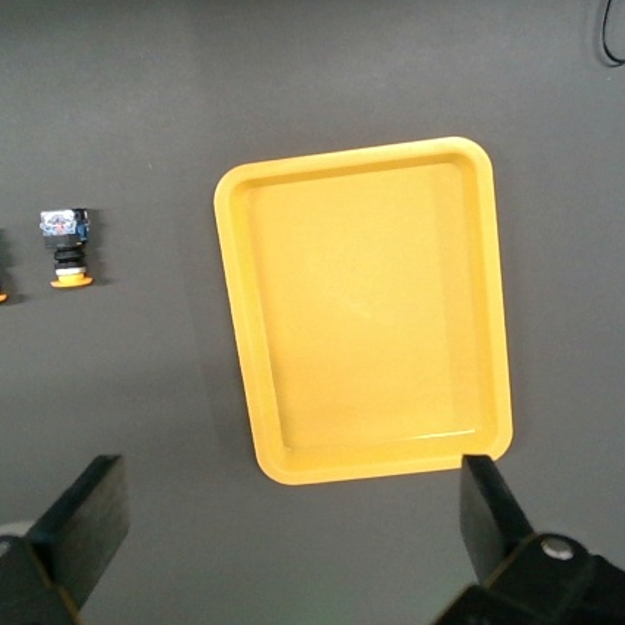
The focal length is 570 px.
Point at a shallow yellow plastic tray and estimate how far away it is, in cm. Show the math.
Pixel: (361, 253)
Opposite edges: (348, 152), (388, 474)
Span in pixels = √((388 − 348)² + (474 − 152)²) = 324 px
Real span ≈ 33.7 cm
Depth = focal length × real span ÷ span in pixels = 570 × 33.7 ÷ 324 = 59.3 cm
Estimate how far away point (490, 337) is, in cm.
57.0
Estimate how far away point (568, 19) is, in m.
0.532
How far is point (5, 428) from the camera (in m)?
0.635
